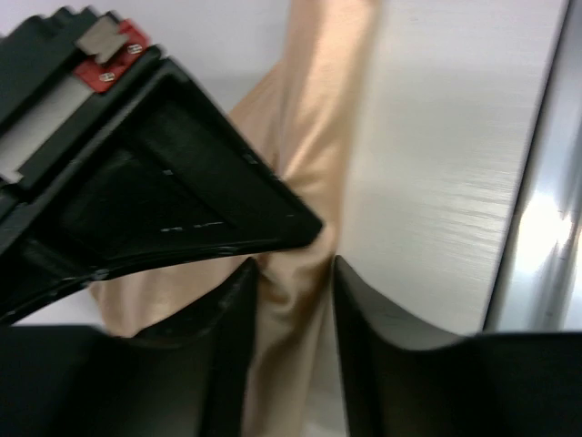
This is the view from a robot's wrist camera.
How far is the cloth located at <296, 117> from my fingertips? Roughly is fine.

About 6 centimeters

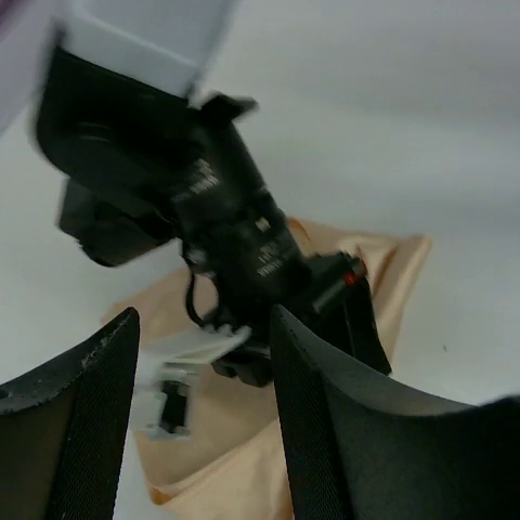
How far is the cloth located at <222, 473> from my fingertips? Roughly is fine.

About 21 centimeters

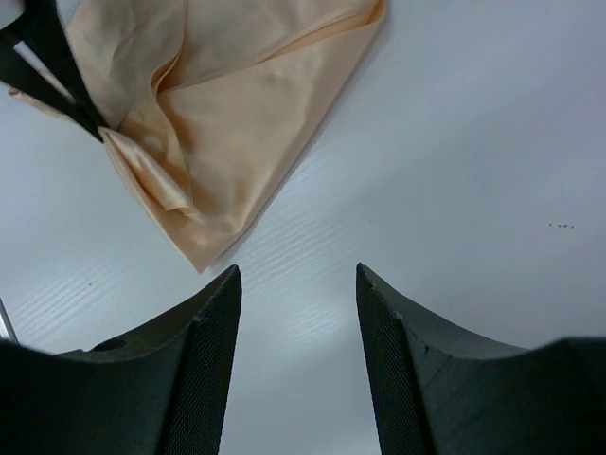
How far is the cloth located at <211, 90> from my fingertips? Roughly is fine.

About 20 centimeters

